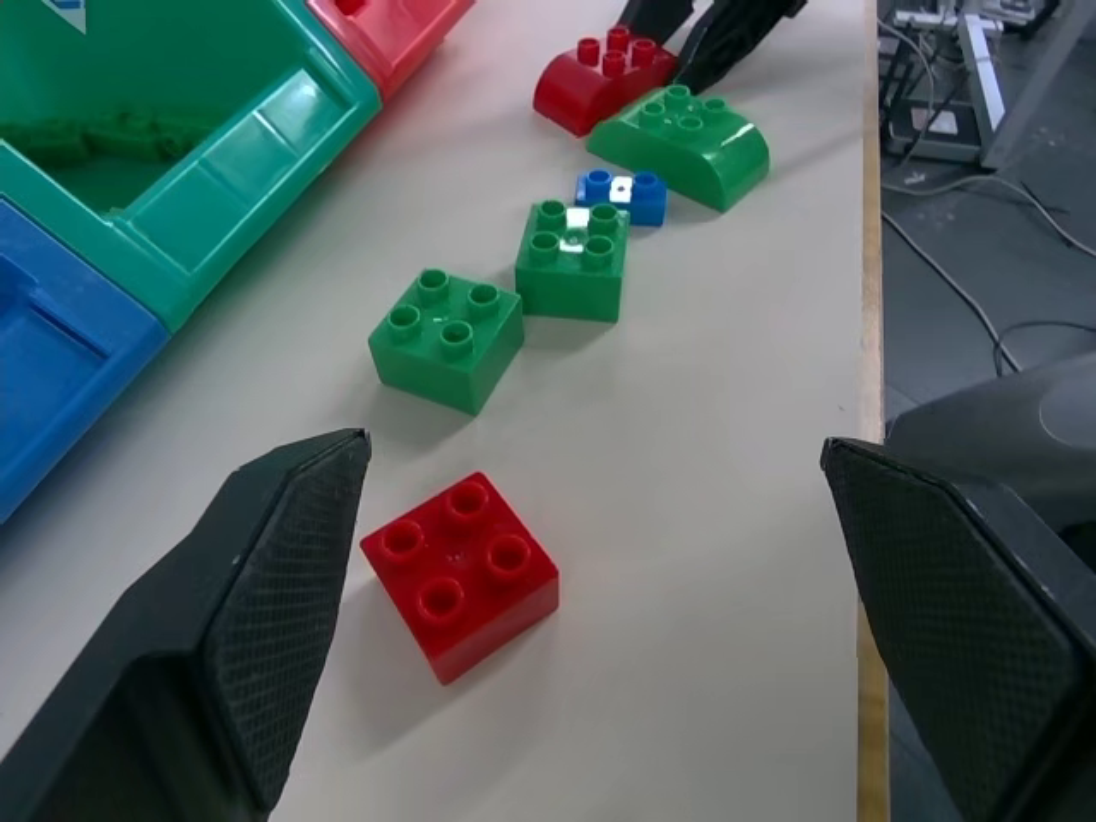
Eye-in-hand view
Operator: Compute the depth of the red square block in camera coordinates.
Robot: ~14.4cm
Operator: Looking at the picture, what's the actual width of the red square block?
Robot: ~3.1cm
